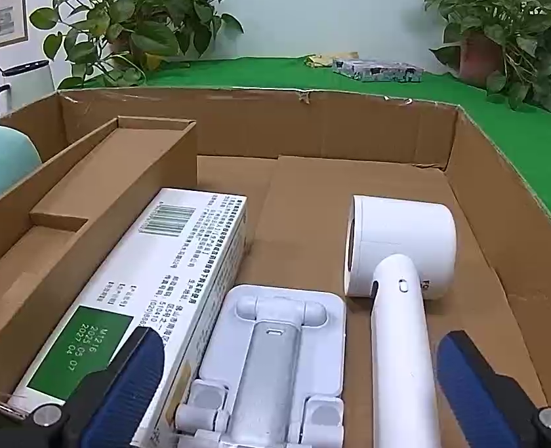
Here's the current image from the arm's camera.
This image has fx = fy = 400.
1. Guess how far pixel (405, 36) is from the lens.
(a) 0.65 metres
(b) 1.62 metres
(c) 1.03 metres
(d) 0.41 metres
c
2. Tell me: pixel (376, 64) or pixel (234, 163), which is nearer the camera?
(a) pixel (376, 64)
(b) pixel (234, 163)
b
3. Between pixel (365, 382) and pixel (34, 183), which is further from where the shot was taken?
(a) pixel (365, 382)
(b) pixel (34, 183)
b
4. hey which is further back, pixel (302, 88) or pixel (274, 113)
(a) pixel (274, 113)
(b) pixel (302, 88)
b
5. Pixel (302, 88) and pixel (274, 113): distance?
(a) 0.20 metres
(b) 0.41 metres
b
